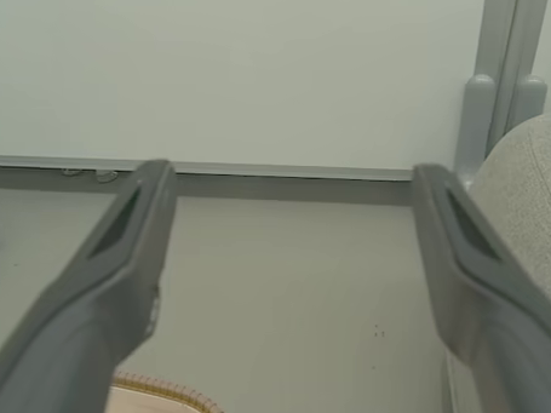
How far does the surface at (406, 228) lie from the point of view of this shot?
A. 1434 mm
B. 2303 mm
C. 893 mm
=> C
What is the direct line distance between the surface at (472, 293) and the surface at (408, 257)?
A. 198 mm
B. 312 mm
C. 491 mm
D. 774 mm
=> D
If you stretched a string from the surface at (128, 68) straight to the surface at (264, 311), how long would it be?
A. 160 mm
B. 389 mm
C. 249 mm
D. 102 mm
=> B
Can you tell me which is farther away, the surface at (472, 293) or the surface at (56, 105)?
A. the surface at (56, 105)
B. the surface at (472, 293)
=> A
Please compute the straight-line distance between the surface at (464, 85) and the surface at (56, 105).
A. 597 mm
B. 966 mm
=> A
